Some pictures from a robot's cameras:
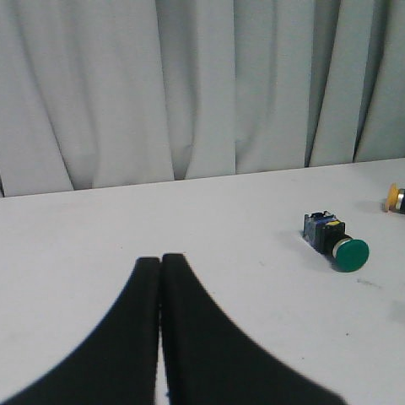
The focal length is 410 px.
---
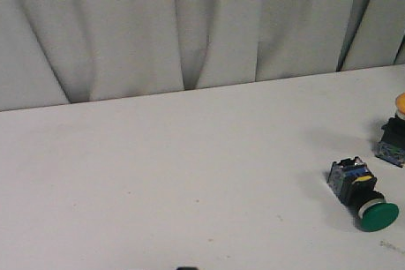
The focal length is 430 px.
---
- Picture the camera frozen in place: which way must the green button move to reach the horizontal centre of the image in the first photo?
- left
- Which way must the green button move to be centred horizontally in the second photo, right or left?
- left
